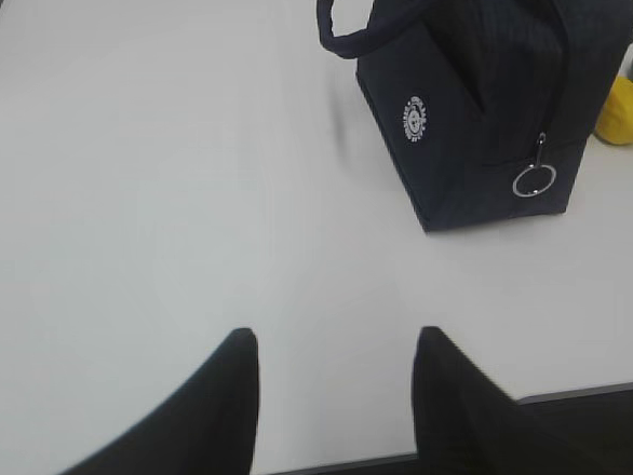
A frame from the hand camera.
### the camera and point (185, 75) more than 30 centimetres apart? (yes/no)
yes

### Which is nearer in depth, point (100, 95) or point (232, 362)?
point (232, 362)

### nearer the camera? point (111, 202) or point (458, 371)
point (458, 371)

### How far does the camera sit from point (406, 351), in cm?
33.4 centimetres

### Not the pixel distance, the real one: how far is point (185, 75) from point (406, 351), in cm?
29.4 centimetres

